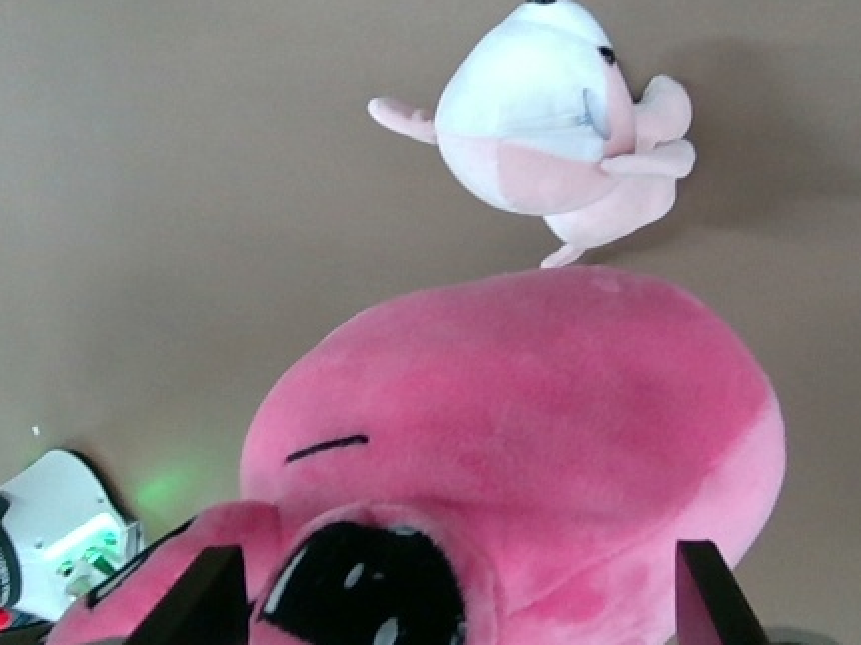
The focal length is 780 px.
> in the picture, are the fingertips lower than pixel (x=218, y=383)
yes
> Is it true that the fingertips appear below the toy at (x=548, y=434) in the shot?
yes
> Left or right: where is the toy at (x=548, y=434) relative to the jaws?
right
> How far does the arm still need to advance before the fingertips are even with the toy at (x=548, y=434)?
3.6 cm
